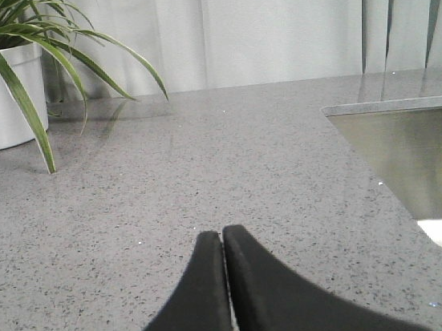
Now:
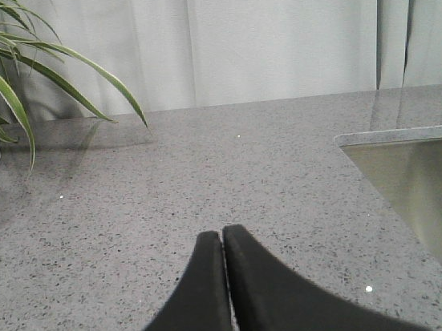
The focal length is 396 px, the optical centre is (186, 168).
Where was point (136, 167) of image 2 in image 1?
[160, 131]
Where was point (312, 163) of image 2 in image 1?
[301, 127]
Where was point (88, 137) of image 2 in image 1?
[117, 111]
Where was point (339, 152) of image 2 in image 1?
[324, 120]
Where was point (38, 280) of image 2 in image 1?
[98, 195]
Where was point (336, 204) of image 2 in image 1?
[316, 152]
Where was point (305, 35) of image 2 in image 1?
[301, 27]
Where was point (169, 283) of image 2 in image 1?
[191, 196]
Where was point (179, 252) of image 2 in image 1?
[197, 180]
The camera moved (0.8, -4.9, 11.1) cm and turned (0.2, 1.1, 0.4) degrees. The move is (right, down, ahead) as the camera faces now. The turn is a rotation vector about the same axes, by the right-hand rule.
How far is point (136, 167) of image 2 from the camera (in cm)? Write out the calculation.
Same point in image 1: (160, 131)
Lens distortion: small
Without the rotation = (160, 131) rotated by (-0.2, -1.1, -0.4) degrees = (152, 133)
Disparity in y = 133 - 167 = -34 px
Pixels from centre = 133 - 168 = -35 px
Depth = (focal length · move down - pixels from centre · move ahead) / disparity = (396 · (-4.9) - (-35) · 11.1) / (-34) = (-1940.4 - (-388.5)) / (-34) = -1551.9 / (-34) = 45.6 cm
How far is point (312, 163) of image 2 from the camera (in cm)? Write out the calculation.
Same point in image 1: (301, 127)
Lens distortion: small
Without the rotation = (301, 127) rotated by (-0.2, -1.1, -0.4) degrees = (292, 128)
Disparity in y = 128 - 163 = -35 px
Pixels from centre = 128 - 168 = -40 px
Depth = (focal length · move down - pixels from centre · move ahead) / disparity = (396 · (-4.9) - (-40) · 11.1) / (-35) = (-1940.4 - (-444)) / (-35) = -1496.4 / (-35) = 42.8 cm
